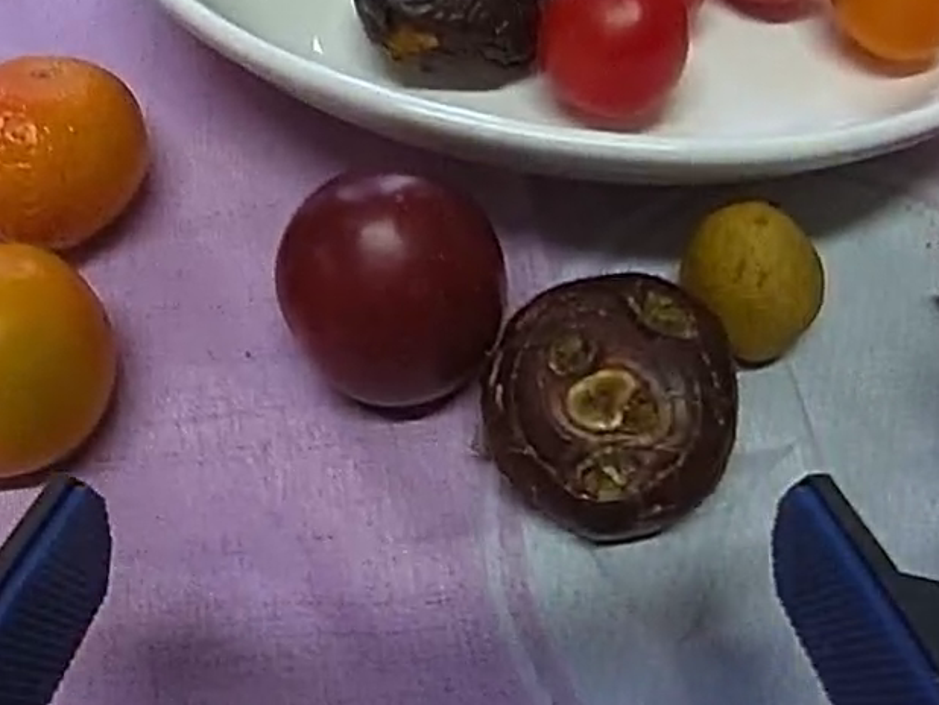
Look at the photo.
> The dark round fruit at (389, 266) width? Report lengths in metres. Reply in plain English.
A gripper closing on the dark round fruit at (389, 266) needs an opening of about 0.036 m.
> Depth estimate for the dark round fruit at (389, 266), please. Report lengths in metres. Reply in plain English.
Seen from the camera, the dark round fruit at (389, 266) lies at a depth of 0.142 m.
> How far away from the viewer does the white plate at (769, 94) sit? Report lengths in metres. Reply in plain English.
The distance from the camera to the white plate at (769, 94) is 0.197 m.
